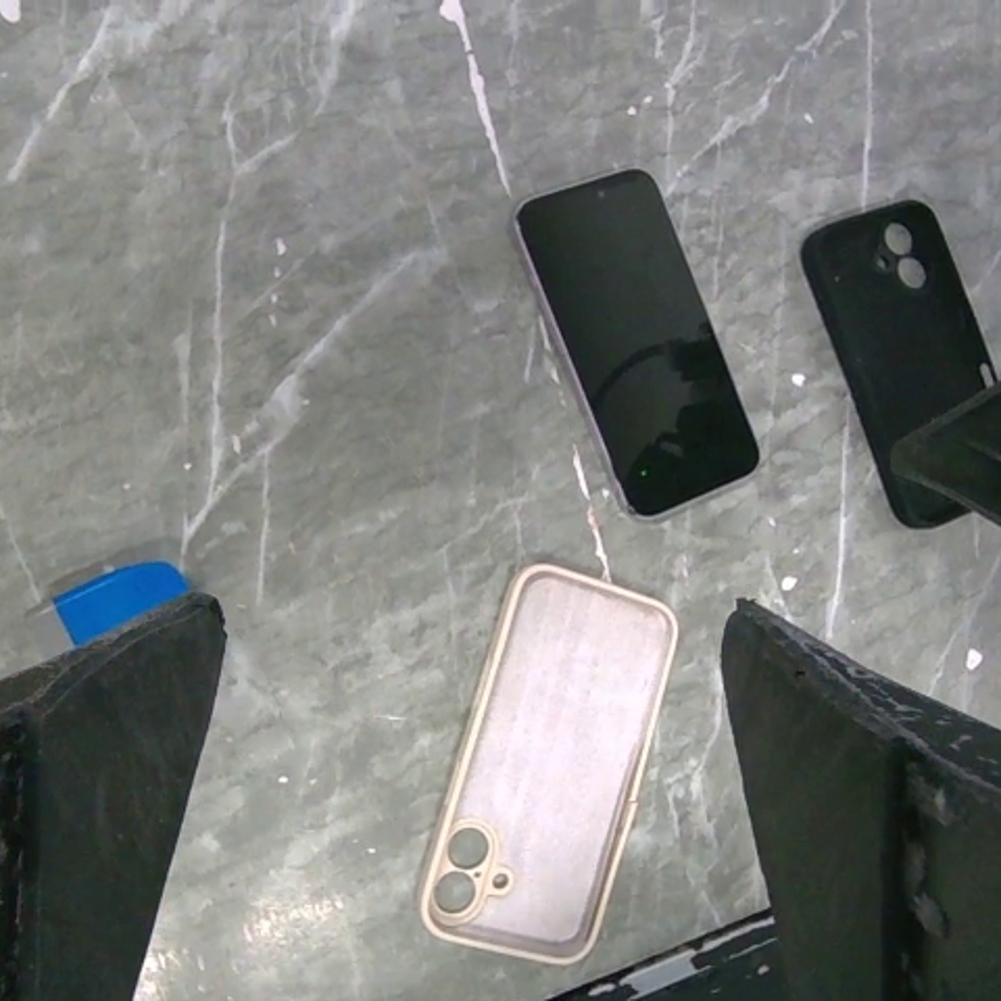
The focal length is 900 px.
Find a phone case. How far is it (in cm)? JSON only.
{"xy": [547, 776], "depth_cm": 37.0}
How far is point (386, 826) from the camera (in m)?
0.353
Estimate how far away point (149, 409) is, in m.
0.344
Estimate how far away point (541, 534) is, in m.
0.381
